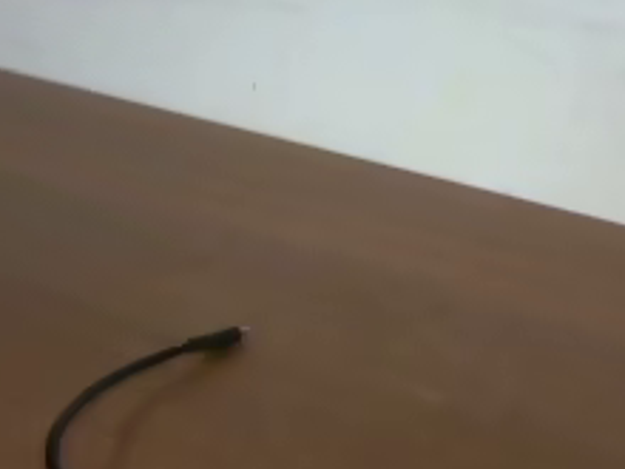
The camera sees point column 282, row 220 at a depth of 57 cm.
The camera sees point column 612, row 396 at a depth of 42 cm.
The camera sees point column 282, row 78 at a depth of 68 cm.
